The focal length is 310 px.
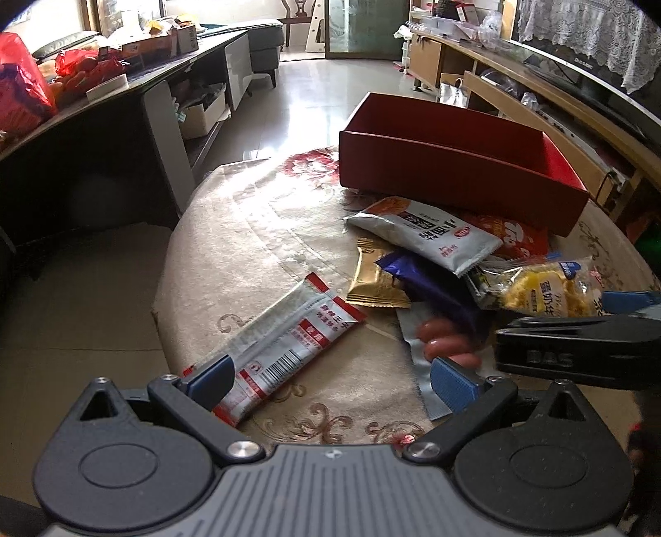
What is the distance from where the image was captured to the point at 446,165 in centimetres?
27.8

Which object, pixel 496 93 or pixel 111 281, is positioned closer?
pixel 111 281

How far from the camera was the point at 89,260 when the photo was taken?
60.8 cm

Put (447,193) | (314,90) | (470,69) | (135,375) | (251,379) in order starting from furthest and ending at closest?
(314,90)
(470,69)
(135,375)
(447,193)
(251,379)

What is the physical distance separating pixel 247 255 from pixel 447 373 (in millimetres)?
215

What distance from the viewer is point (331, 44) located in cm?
204.0

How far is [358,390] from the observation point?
0.203 meters

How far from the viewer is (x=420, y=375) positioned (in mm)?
204

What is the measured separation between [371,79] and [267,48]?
692mm

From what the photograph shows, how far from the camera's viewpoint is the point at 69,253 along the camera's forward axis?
24.68 inches

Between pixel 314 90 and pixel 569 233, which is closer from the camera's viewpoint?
pixel 569 233

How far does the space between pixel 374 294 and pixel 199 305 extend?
0.147m

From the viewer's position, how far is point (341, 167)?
31.6cm

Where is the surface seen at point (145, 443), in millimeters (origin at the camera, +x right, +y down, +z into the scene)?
(-42, 35, 54)

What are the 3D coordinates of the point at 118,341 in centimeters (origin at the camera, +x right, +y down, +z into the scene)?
(-41.9, 10.6, 48.8)

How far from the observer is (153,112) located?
15.53 inches

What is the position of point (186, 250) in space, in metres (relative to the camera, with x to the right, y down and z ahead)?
(-0.147, -0.036, 0.284)

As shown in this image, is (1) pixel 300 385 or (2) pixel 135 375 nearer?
(1) pixel 300 385

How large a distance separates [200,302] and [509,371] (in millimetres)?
236

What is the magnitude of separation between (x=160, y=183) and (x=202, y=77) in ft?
2.082

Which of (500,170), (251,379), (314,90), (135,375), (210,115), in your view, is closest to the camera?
(251,379)

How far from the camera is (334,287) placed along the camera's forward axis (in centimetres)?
25.6

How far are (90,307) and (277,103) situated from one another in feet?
4.028
